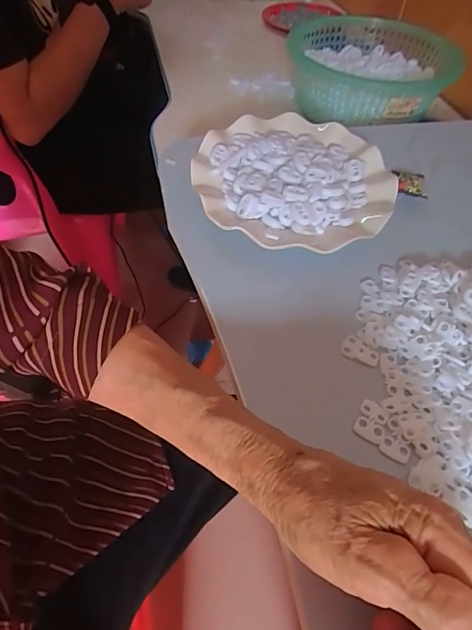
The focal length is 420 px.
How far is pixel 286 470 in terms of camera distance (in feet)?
0.644

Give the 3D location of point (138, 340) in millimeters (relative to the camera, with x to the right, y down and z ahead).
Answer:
(-61, 16, 260)

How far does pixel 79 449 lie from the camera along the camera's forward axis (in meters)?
0.401

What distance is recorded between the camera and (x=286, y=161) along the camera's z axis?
14.60 inches

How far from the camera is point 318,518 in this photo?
0.177 metres

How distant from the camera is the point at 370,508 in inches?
6.87

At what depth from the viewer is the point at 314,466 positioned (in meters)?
0.194

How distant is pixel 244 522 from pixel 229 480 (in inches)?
25.90

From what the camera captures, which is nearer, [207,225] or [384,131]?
[207,225]

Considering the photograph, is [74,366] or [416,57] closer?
[74,366]

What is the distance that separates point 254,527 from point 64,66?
3.209 ft

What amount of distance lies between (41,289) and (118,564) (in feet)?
0.814

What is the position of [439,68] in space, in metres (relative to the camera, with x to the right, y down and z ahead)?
(0.278, -0.337, 0.572)

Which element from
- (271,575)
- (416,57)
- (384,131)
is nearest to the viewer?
(384,131)

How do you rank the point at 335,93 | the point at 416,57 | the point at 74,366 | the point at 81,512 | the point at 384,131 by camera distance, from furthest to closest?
the point at 416,57
the point at 335,93
the point at 384,131
the point at 81,512
the point at 74,366

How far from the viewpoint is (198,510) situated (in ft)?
1.417

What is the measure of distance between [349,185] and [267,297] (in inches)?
5.34

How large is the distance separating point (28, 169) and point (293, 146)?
515 millimetres

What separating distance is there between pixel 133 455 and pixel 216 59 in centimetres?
67.0

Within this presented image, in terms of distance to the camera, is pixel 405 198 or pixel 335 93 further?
pixel 335 93

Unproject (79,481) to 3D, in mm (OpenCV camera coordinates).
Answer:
(-144, 153, 386)

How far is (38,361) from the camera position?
0.275 m

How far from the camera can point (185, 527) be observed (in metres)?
0.408
